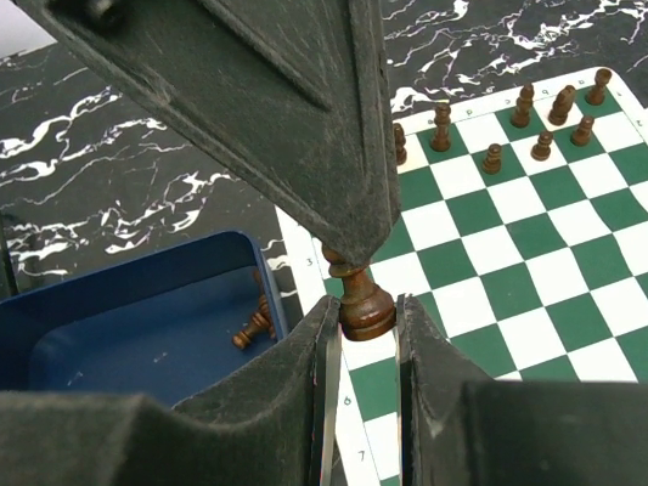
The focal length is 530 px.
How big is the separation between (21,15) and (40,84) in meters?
0.107

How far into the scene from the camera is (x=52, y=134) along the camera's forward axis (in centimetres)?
51.9

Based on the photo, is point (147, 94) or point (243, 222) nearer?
point (147, 94)

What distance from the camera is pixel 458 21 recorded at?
0.521 metres

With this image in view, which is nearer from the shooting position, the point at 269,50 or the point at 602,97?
the point at 269,50

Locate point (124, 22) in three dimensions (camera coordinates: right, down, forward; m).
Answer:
(-0.039, -0.044, 0.110)

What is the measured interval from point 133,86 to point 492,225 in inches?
13.35

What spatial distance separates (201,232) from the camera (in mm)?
441

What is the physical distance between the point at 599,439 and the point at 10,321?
42.0 cm

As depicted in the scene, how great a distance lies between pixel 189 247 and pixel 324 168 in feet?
0.884

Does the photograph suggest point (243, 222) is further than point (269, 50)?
Yes

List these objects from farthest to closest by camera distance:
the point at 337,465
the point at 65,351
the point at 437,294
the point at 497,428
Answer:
the point at 65,351, the point at 437,294, the point at 337,465, the point at 497,428

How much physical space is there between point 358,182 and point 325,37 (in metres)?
0.032

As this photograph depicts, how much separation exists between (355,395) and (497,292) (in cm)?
12.7

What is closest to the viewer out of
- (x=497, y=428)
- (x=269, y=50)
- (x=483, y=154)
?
(x=497, y=428)

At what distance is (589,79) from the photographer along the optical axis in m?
0.461

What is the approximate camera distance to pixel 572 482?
0.095 ft

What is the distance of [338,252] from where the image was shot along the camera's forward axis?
124mm

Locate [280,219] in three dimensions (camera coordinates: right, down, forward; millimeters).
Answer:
(-34, -19, 435)

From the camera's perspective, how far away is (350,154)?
118 mm

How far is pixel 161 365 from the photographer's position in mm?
390

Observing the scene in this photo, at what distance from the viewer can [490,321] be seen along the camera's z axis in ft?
1.199

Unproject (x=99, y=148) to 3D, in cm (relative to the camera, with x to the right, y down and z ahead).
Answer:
(-19.8, -8.4, 50.2)
